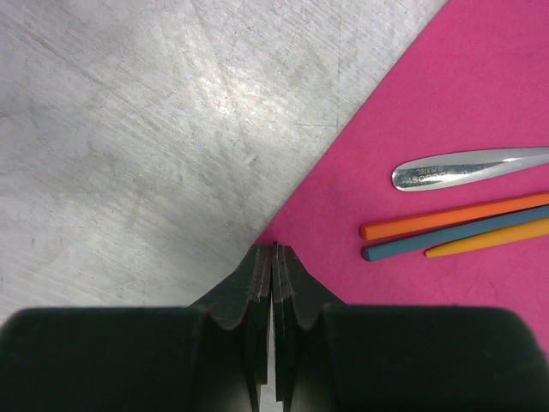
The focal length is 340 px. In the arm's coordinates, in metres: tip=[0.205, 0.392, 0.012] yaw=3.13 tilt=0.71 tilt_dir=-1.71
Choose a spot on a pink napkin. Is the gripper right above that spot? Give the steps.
Pink napkin: pixel (467, 87)
Going straight down, the gripper lands at: (264, 243)
Gap right in the image ~ 0.095 m
Gap up in the image ~ 0.072 m
Image right, in the arm's axes = (cos(yaw), sin(yaw)) = (cos(3.13), sin(3.13)) = (-1.000, 0.012)
Image up, in the arm's axes = (-sin(yaw), cos(yaw)) = (-0.012, -1.000)
Move = gap right * image right + gap up * image up = 0.095 * (-1.000, 0.012) + 0.072 * (-0.012, -1.000) = (-0.096, -0.071) m
New position = tip + move = (0.205, 0.392) + (-0.096, -0.071) = (0.109, 0.321) m
Length of the move = sqrt((-0.096)**2 + (-0.071)**2) = 0.119 m
Lined up (within 0.02 m)? 0.119 >= 0.02, so no
